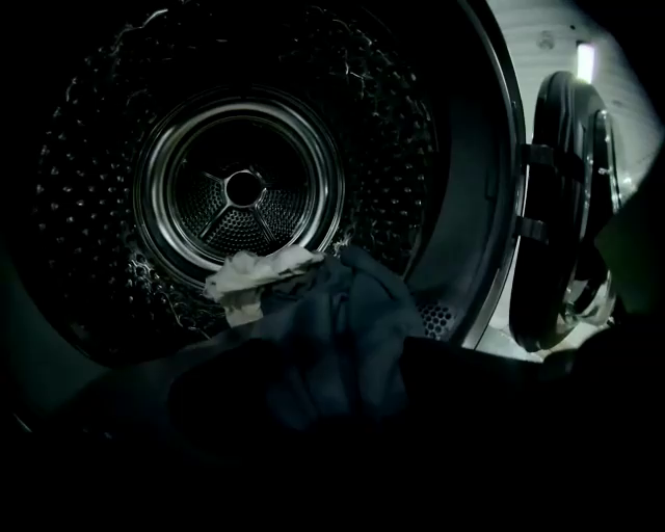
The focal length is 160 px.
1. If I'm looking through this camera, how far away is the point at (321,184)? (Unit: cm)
44.4 centimeters.
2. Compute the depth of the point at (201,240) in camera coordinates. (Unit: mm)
356 millimeters.
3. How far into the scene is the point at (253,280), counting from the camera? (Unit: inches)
7.1 inches.
